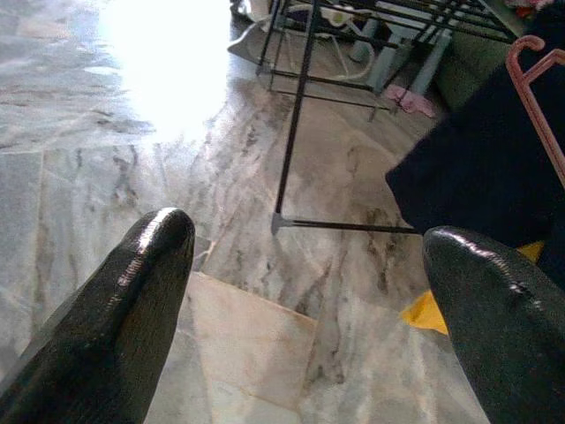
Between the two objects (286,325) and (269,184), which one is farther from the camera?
(269,184)

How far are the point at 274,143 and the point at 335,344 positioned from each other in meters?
0.682

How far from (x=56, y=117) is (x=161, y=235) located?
3.955 ft

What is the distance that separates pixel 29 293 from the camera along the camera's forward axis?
28.97 inches

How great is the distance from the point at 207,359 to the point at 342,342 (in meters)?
0.312

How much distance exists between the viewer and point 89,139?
1.031 m

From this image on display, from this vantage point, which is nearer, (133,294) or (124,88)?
(133,294)

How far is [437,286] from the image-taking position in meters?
0.095

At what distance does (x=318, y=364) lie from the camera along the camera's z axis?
79.3 centimetres

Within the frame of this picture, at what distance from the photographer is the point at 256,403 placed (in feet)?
2.339

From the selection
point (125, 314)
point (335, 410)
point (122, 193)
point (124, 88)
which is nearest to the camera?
point (125, 314)

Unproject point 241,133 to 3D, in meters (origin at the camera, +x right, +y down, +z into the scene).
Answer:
(-0.154, -0.260, 1.211)

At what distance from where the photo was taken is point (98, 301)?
6.1cm

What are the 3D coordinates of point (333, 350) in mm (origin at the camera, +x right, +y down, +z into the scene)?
(107, 321, 822)

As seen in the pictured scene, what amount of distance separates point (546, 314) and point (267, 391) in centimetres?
76.2

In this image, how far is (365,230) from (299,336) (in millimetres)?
395

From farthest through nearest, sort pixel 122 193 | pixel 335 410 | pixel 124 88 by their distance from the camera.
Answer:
pixel 124 88 > pixel 122 193 > pixel 335 410

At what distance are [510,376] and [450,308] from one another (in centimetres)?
2.2

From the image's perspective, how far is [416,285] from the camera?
100.1 cm

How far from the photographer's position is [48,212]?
0.859 meters

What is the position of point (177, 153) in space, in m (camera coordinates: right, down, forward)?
(-0.330, -0.174, 1.081)

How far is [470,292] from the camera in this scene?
0.261 ft

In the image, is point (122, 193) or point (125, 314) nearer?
point (125, 314)
